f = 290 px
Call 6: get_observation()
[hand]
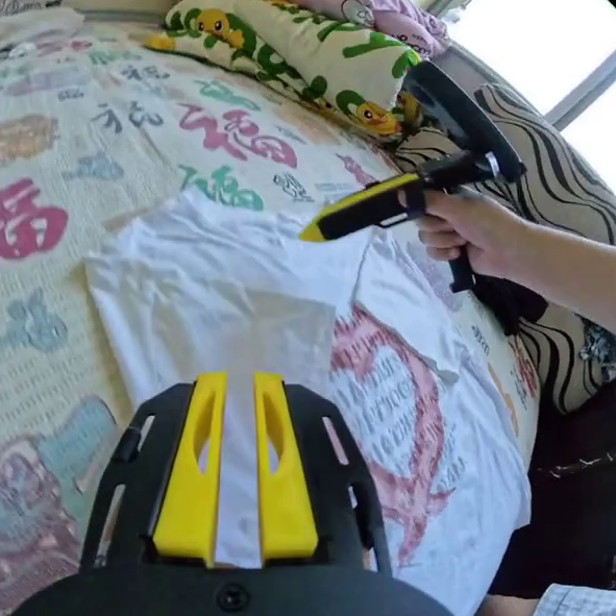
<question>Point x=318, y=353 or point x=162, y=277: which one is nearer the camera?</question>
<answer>Point x=162, y=277.</answer>
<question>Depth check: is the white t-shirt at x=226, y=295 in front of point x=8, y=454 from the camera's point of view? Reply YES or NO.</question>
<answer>NO.</answer>
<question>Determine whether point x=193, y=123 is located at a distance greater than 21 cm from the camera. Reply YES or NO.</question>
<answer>YES.</answer>
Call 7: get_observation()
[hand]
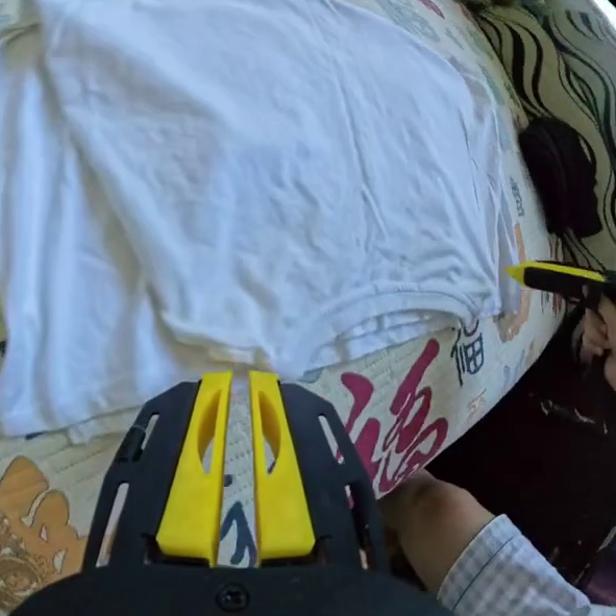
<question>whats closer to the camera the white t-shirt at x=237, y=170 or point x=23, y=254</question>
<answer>Point x=23, y=254.</answer>
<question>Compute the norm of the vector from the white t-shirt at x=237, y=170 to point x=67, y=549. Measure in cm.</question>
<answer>33.4 cm.</answer>
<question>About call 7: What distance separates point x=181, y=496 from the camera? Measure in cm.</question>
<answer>5.8 cm.</answer>
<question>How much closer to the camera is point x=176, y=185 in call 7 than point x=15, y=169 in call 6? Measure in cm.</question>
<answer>5.2 cm.</answer>
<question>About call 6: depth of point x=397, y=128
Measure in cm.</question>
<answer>98.4 cm.</answer>
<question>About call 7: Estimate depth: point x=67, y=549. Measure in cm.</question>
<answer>12.8 cm.</answer>
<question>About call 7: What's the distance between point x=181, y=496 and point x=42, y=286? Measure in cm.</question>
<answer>16.3 cm.</answer>
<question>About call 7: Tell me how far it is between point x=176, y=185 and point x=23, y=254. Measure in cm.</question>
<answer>10.7 cm.</answer>
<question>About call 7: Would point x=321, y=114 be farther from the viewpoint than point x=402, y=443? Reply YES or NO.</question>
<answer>NO.</answer>
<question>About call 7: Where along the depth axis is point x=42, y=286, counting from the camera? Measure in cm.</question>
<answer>13.1 cm.</answer>
